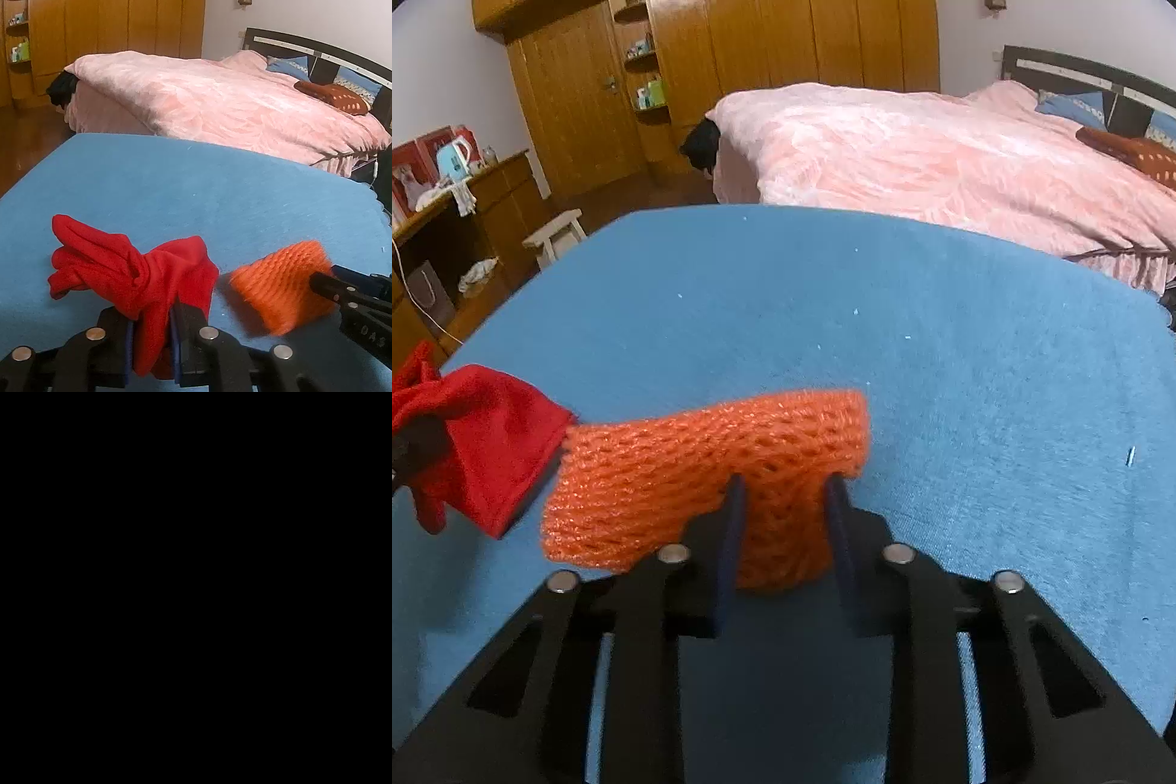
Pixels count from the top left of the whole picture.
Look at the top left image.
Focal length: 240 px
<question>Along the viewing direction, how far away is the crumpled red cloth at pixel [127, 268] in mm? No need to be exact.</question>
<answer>103</answer>
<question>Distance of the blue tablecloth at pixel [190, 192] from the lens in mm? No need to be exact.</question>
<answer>291</answer>
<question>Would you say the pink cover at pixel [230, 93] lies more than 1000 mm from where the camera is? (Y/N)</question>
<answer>N</answer>
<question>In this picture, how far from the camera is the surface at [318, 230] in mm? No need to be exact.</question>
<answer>272</answer>
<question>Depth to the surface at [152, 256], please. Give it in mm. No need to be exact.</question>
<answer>111</answer>
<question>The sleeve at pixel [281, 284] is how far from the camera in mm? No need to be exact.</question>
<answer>177</answer>
